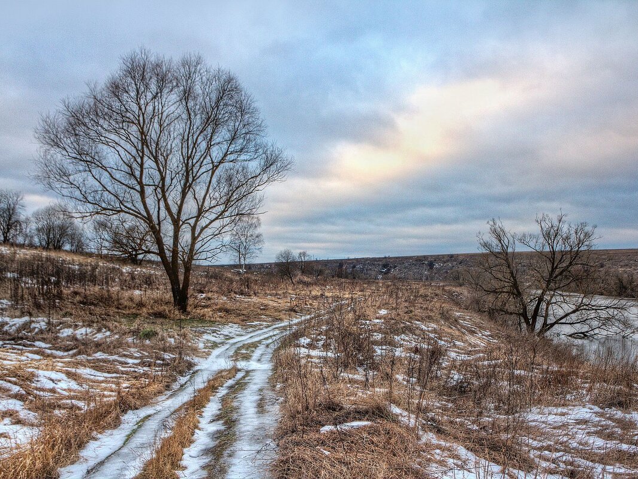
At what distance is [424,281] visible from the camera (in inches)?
2166

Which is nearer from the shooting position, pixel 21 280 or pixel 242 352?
pixel 242 352

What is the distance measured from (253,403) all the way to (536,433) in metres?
4.49

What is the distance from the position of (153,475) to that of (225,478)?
0.78 metres

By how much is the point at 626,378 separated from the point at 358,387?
6.66 metres

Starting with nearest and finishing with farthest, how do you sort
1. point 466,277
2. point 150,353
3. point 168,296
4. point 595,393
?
1. point 595,393
2. point 150,353
3. point 168,296
4. point 466,277

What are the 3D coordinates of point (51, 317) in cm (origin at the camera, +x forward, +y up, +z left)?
(1006, -219, 743)

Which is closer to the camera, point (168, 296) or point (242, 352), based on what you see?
point (242, 352)

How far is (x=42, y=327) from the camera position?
9.33m

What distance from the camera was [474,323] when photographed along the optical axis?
1889cm

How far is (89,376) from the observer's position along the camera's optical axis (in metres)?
7.19

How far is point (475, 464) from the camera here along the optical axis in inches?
150

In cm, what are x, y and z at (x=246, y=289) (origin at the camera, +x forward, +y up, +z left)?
(2389, -336, 483)

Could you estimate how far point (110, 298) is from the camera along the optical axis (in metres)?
14.0

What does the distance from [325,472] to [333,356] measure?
19.1 feet

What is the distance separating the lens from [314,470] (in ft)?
12.0

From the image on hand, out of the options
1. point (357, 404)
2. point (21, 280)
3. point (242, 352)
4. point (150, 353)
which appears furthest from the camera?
point (21, 280)

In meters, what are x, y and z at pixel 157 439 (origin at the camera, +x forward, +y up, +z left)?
(4.94, -2.76, 2.22)

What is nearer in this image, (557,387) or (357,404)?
(357,404)

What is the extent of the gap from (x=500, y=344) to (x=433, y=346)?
18.3 ft

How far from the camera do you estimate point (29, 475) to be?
12.3ft

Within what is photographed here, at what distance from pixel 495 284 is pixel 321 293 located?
11909mm

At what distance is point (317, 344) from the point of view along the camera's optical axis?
1070 centimetres
